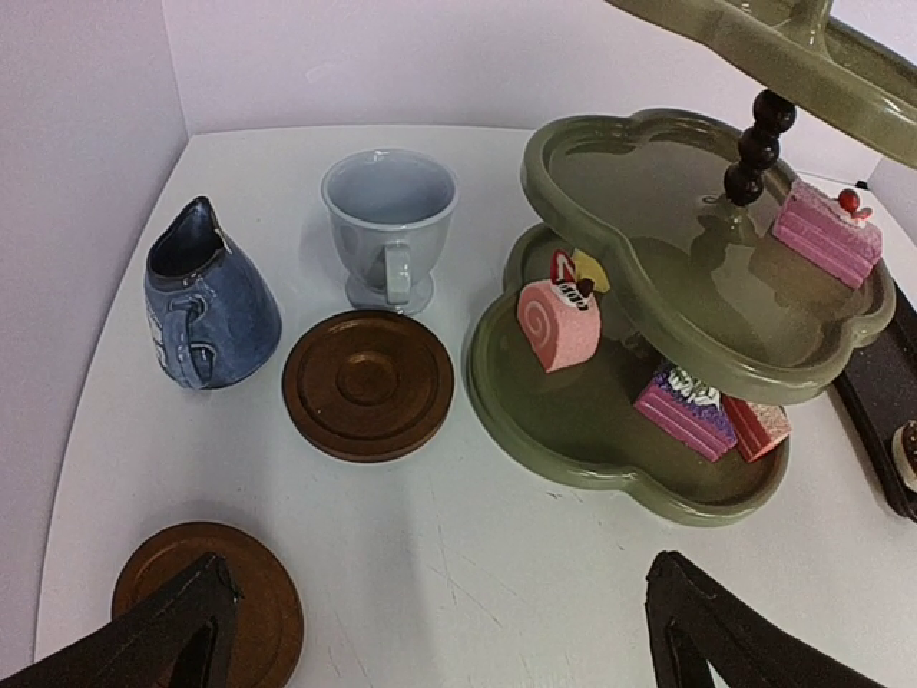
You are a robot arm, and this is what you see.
Operator: If a slot were just wide enough for the pink roll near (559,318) to pass through, could the brown saucer near (367,376) pass through it too?
Robot: no
Operator: If this photo were flipped top to bottom, would the pink roll appear to the right or left of the dark-blue cup?
Robot: right
Operator: Of the dark-blue cup and the pink roll, how many sit further right in the photo than the pink roll: one or none?
Robot: none
Operator: Lit by the same flash from equal distance, which of the pink roll or the brown saucer near (367,376) would block more of the light?
Robot: the brown saucer
